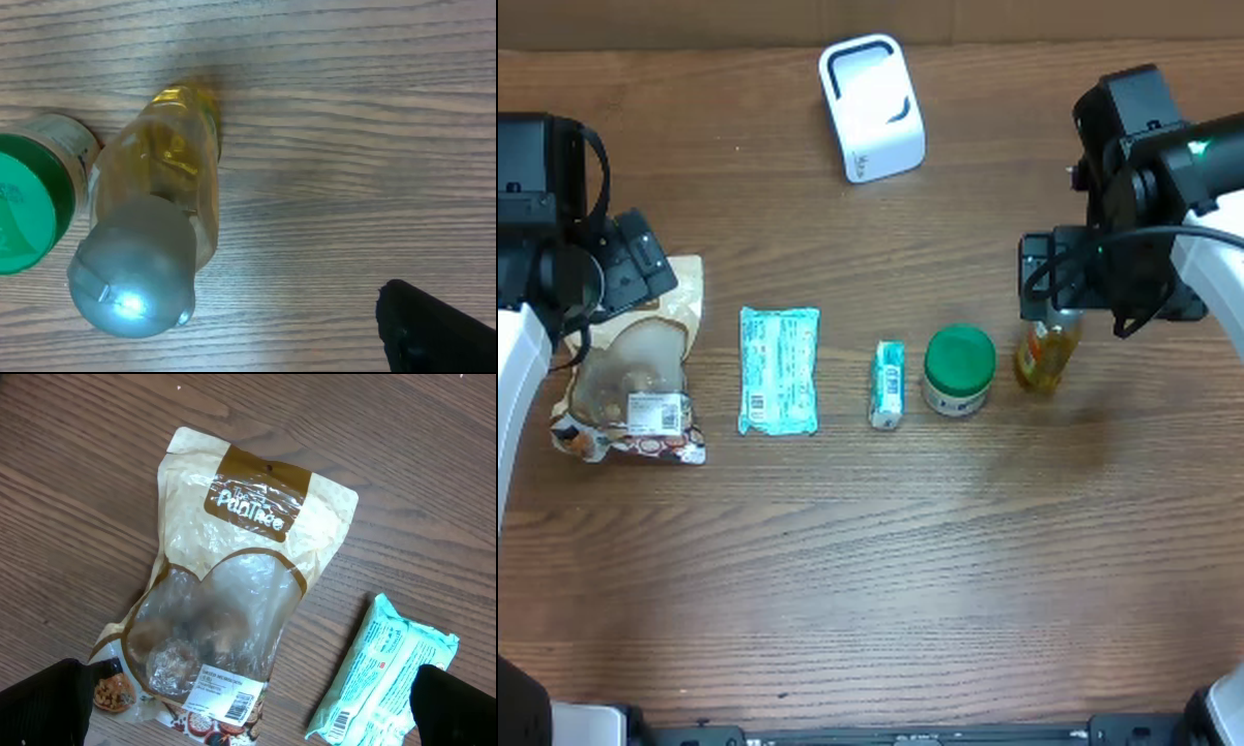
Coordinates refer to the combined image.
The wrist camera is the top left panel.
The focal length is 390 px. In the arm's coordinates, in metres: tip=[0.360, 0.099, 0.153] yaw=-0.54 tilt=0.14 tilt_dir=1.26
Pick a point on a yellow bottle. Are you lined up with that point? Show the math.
Yellow bottle: pixel (157, 205)
Spot straight below the gripper: (193, 297)
Error right in the picture ≈ -0.010 m
Error up in the picture ≈ 0.017 m
Picture right, in the arm's axes = (cos(yaw), sin(yaw)) = (cos(-0.54), sin(-0.54)) = (0.858, -0.514)
Picture up, in the arm's axes = (-sin(yaw), cos(yaw)) = (0.514, 0.858)
Move = error right × picture right + error up × picture up = -0.010 × (0.858, -0.514) + 0.017 × (0.514, 0.858) = (0.000, 0.020) m
New position = tip + move = (0.360, 0.099) + (0.000, 0.020) = (0.360, 0.119) m
Length of the move = √(0.000² + 0.020²) = 0.02000 m
Lined up (within 0.02 m)? 0.02000 ≥ 0.02, so no
